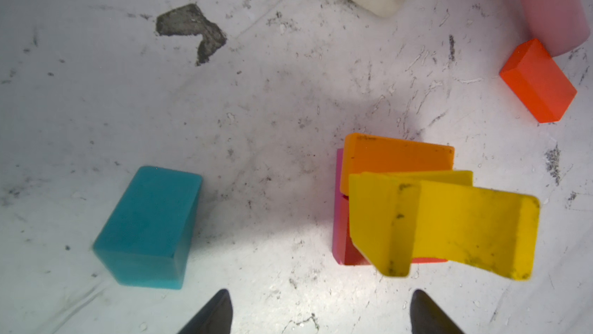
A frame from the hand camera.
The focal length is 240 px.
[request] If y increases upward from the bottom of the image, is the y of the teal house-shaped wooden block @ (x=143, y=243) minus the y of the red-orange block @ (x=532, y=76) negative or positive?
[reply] Negative.
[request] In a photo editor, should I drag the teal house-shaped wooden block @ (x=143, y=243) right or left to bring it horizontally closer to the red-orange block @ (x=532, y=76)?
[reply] Right.
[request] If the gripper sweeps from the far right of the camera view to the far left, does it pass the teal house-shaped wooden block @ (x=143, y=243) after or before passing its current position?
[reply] After.
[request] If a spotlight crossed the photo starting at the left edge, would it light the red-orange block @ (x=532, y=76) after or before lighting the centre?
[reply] After.
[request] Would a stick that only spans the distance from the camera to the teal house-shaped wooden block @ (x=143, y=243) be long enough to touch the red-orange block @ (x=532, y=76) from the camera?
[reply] No.
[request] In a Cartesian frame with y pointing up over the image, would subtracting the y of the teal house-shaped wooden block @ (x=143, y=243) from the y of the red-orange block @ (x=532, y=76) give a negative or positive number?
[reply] Positive.
